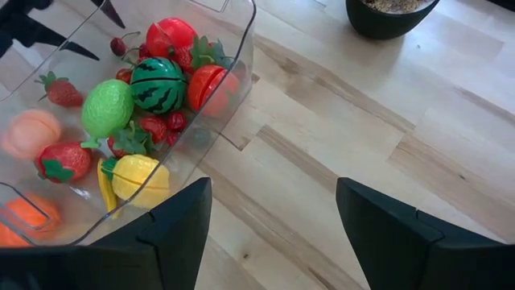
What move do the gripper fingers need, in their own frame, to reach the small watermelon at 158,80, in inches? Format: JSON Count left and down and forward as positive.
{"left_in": 4.4, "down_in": -0.9, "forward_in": 7.0}
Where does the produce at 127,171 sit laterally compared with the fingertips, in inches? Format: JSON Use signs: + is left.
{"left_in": 5.2}
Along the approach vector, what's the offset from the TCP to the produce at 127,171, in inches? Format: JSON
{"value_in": 4.9}
